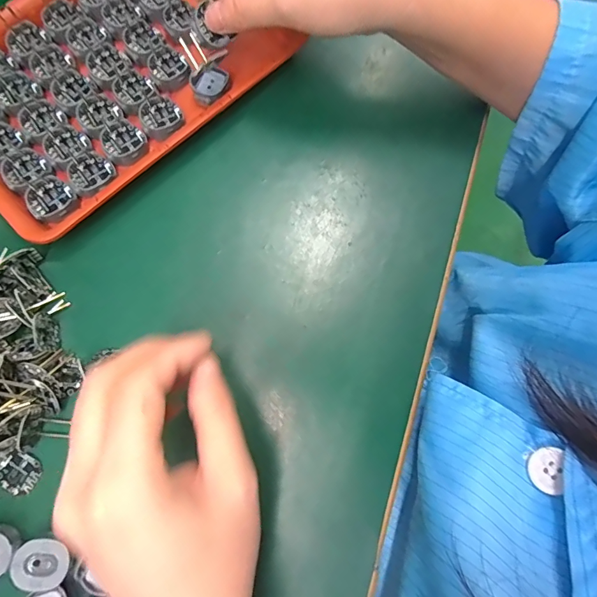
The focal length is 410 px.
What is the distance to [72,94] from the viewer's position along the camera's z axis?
0.278 m

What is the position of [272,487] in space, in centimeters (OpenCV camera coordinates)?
(-1.6, 11.6, 25.0)

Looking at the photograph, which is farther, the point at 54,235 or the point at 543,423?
the point at 54,235

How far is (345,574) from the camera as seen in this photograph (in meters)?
0.246

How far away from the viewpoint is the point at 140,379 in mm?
152

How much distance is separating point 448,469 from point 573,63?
9.12 inches

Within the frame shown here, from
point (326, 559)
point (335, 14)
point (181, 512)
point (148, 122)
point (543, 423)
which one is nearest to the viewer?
point (181, 512)

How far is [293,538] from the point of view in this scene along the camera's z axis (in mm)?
244

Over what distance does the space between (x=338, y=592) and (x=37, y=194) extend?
309mm

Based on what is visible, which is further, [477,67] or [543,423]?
[477,67]

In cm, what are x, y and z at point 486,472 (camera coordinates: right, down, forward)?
(8.8, 8.2, 19.1)

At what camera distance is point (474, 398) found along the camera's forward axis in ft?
0.713

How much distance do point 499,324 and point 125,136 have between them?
266mm

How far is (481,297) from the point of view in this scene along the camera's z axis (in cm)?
25.3

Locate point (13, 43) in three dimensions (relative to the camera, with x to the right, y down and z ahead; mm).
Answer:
(-198, -178, 284)

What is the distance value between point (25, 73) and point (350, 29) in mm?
224

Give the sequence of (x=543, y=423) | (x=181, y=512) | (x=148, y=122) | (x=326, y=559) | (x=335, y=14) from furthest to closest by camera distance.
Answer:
(x=148, y=122)
(x=326, y=559)
(x=335, y=14)
(x=543, y=423)
(x=181, y=512)

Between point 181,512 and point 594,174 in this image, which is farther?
point 594,174

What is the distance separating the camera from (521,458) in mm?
195

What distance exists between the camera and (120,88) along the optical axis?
0.280 m

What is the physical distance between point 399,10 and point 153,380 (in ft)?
0.735

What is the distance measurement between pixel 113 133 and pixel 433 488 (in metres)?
0.287

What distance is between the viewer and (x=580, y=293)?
196mm
